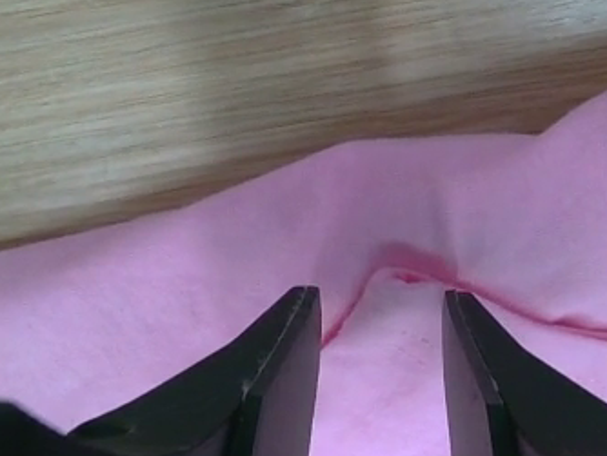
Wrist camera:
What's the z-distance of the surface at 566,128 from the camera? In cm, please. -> Close to 13.2 centimeters.
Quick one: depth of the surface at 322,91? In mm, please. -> It's about 155 millimeters away.
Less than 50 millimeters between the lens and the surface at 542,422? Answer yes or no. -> No
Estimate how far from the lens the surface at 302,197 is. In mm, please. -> Depth: 154 millimeters.
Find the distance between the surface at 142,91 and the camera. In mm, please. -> 160 millimeters from the camera.
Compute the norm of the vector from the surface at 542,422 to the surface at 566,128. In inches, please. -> Around 2.9 inches.
